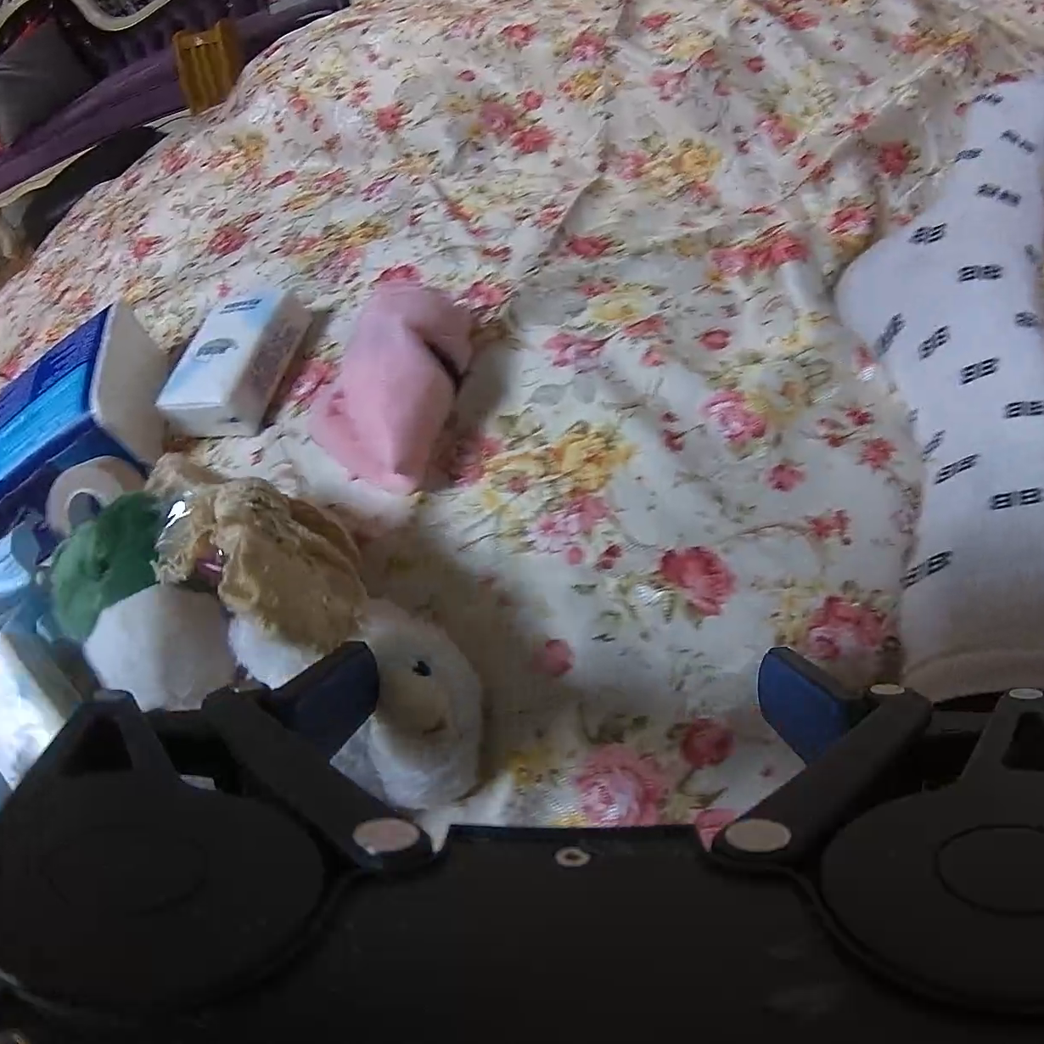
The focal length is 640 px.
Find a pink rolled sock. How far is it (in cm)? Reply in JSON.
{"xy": [398, 382], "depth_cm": 20.3}
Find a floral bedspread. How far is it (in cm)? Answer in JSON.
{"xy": [645, 196], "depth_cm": 33.8}
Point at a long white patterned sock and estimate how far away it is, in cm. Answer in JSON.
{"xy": [1001, 416], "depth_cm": 18.3}
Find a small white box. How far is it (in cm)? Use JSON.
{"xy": [236, 362], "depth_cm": 24.1}
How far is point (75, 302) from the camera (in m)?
0.362
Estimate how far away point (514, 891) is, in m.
0.049
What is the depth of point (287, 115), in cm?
38.4
